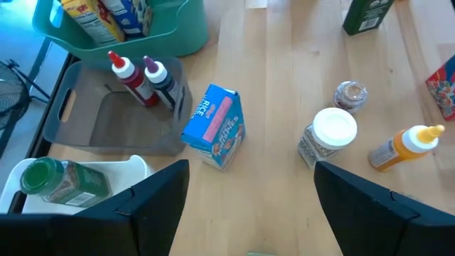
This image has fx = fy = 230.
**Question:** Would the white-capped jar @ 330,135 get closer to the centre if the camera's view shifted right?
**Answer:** yes

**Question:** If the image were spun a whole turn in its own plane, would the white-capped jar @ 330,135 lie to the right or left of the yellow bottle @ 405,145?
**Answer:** left

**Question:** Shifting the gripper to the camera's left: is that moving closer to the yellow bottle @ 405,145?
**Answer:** no

